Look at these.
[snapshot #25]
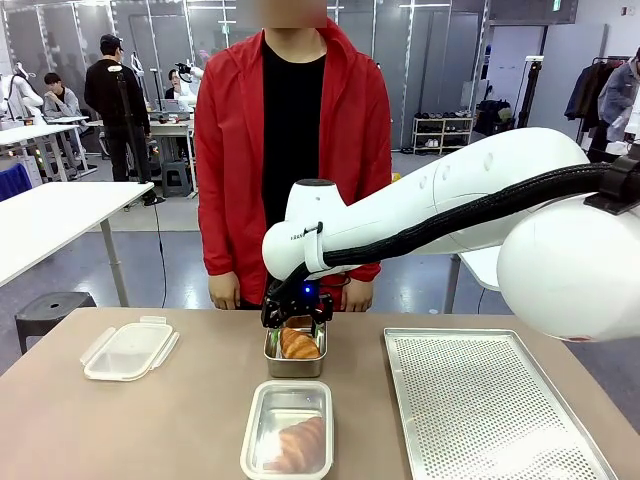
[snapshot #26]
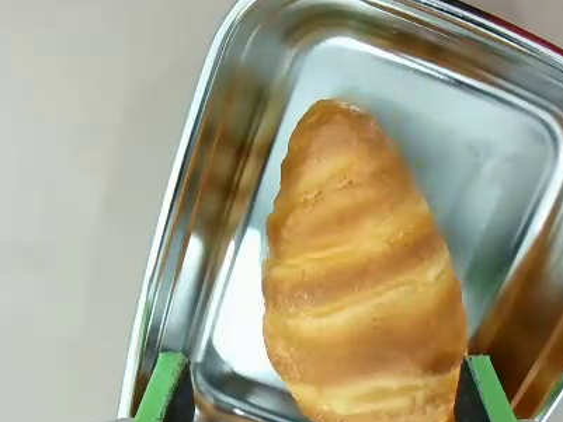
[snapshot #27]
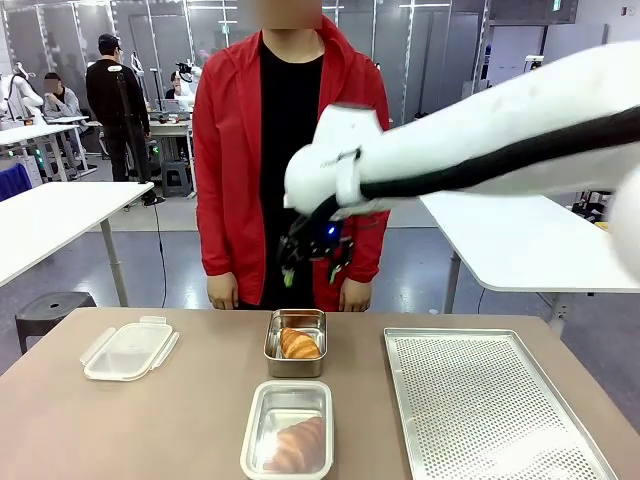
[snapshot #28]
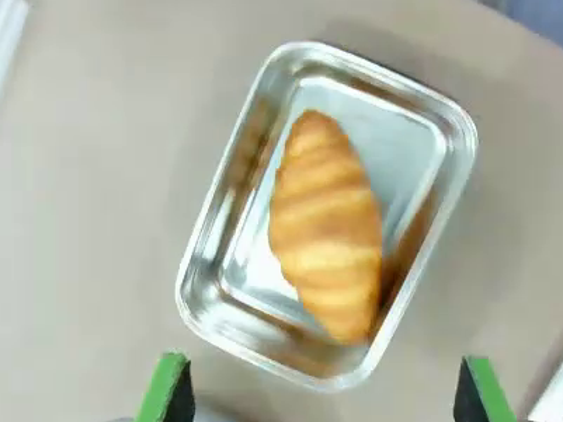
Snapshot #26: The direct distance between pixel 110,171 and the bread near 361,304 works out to 115 millimeters.
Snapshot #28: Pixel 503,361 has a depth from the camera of 323 millimeters.
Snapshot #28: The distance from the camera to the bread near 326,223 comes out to 287 millimeters.
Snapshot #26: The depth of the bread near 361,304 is 145 millimeters.
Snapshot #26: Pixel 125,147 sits 193 millimeters from the camera.
